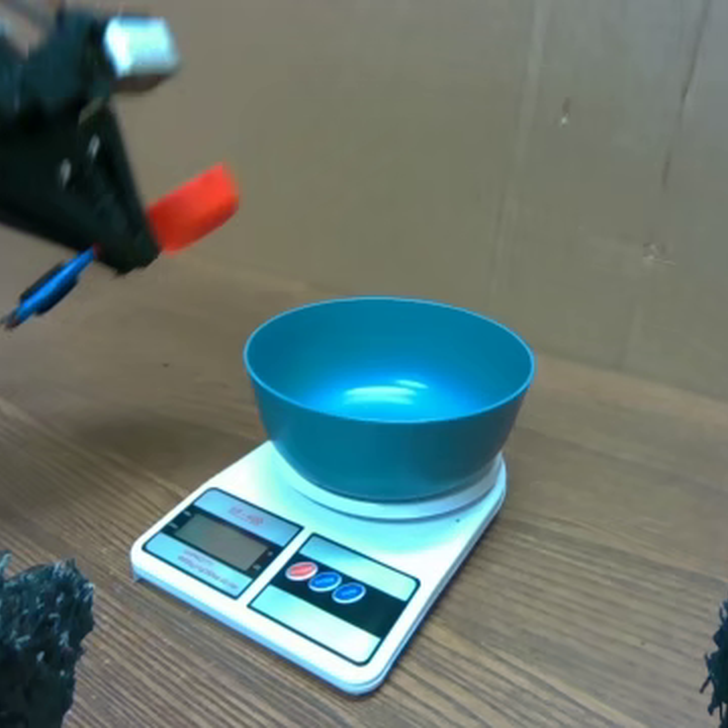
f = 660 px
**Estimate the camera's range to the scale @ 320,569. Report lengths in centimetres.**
33.3 centimetres

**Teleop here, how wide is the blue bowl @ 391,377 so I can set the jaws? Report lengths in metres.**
0.136 metres

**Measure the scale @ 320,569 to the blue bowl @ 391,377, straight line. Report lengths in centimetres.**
16.2 centimetres

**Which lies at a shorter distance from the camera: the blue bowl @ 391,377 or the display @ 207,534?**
the display

